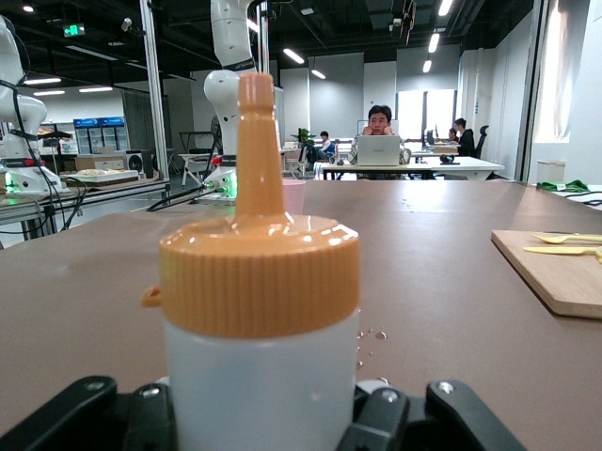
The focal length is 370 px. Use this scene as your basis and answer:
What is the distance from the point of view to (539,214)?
0.896 meters

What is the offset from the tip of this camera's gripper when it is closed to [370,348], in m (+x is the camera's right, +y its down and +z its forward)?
(0.072, 0.051, 0.168)

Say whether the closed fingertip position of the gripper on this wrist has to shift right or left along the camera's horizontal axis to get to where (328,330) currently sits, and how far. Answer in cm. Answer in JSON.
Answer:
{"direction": "right", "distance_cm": 1.7}

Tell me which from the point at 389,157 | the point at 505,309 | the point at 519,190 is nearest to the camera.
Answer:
the point at 505,309

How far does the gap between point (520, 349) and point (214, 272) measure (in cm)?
34.4

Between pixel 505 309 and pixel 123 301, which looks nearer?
pixel 505 309

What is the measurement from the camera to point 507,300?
1.394 ft

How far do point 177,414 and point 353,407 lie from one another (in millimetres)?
51

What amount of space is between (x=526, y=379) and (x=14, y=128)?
5.602ft

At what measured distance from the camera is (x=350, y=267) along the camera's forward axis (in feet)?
0.294

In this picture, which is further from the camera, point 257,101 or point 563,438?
point 563,438

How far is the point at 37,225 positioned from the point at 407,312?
4.844 ft

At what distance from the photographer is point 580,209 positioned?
3.126ft

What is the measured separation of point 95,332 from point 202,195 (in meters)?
0.817

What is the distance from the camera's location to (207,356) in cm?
8.1

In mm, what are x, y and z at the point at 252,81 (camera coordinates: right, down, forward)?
(-13, -37, 93)

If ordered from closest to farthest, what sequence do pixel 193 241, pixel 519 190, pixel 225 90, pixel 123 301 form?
pixel 193 241
pixel 123 301
pixel 225 90
pixel 519 190

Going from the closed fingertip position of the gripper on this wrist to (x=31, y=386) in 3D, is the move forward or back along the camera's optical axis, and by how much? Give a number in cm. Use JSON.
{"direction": "forward", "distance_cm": 12.2}

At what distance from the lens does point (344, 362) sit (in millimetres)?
93

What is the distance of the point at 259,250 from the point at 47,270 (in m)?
0.615

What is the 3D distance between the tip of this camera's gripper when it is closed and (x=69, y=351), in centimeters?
27.2

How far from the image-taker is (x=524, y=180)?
1.576 metres

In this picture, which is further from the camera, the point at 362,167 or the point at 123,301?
the point at 362,167

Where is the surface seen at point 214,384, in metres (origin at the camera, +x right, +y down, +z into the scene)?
(-0.020, 0.036, 0.082)

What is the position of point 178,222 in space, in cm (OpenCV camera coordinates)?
(-30.0, -1.2, 87.1)

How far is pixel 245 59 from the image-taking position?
110.4cm

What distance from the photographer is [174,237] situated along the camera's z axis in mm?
89
